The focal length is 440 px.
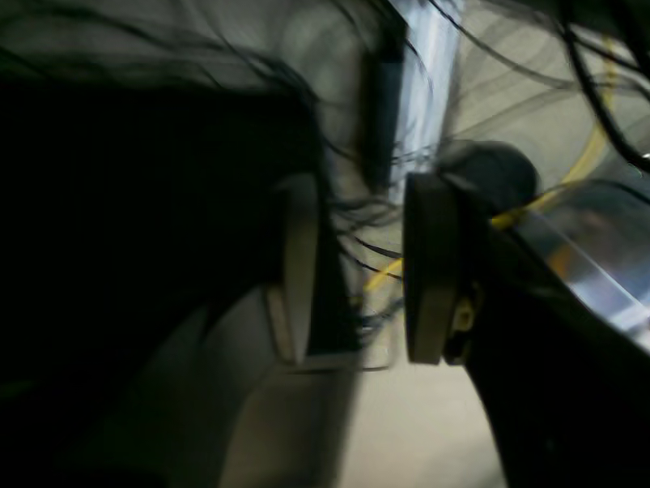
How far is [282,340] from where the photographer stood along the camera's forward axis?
9.7 centimetres

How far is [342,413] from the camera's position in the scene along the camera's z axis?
1.027 ft

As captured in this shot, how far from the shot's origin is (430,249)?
0.276 feet

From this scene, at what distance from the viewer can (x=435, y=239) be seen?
85mm
